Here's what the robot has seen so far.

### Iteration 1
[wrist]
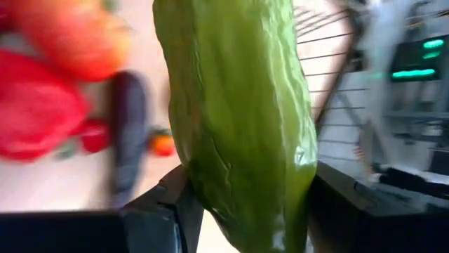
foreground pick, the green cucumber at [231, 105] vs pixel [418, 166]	The green cucumber at [231, 105]
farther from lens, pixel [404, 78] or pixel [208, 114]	Pixel [404, 78]

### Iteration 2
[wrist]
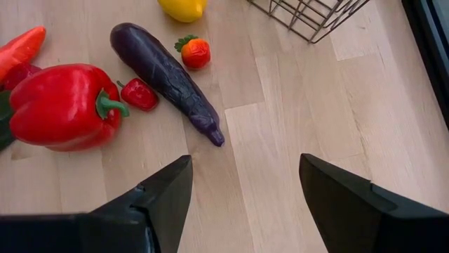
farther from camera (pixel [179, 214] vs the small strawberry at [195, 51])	The small strawberry at [195, 51]

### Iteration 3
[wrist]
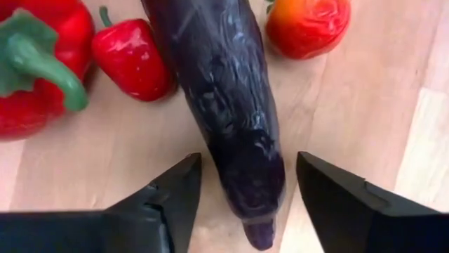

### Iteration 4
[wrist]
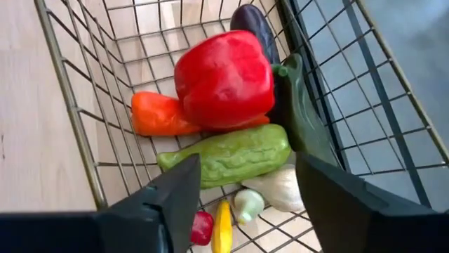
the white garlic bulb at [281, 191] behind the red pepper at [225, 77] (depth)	48 millimetres
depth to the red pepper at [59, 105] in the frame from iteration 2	187 millimetres

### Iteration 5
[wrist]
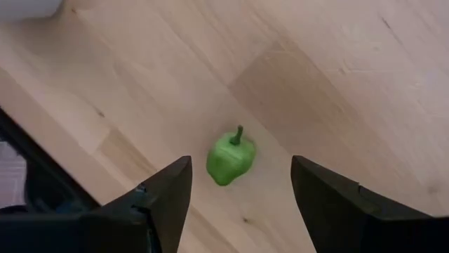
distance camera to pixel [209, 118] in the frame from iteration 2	234 millimetres
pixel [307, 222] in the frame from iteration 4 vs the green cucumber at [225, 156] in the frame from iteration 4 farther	Pixel [307, 222] in the frame from iteration 4
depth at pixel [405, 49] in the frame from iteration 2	273 millimetres
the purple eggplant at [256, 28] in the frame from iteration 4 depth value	230 millimetres
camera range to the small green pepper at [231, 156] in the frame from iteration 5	143 millimetres
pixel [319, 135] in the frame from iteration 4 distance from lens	223 millimetres
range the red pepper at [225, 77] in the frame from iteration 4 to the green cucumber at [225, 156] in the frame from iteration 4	72 millimetres
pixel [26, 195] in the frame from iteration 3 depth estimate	119 millimetres
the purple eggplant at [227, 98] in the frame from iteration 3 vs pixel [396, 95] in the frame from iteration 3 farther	Pixel [396, 95] in the frame from iteration 3
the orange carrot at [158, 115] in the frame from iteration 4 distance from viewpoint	208 millimetres
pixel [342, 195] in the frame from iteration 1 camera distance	66 millimetres
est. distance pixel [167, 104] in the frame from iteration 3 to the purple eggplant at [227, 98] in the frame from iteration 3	49 millimetres
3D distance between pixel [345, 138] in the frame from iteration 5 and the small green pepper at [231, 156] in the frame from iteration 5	71 millimetres
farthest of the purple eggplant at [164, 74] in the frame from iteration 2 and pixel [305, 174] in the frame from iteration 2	The purple eggplant at [164, 74] in the frame from iteration 2
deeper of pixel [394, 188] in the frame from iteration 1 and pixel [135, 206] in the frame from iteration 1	Pixel [394, 188] in the frame from iteration 1
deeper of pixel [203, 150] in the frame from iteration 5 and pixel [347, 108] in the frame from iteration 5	Pixel [203, 150] in the frame from iteration 5
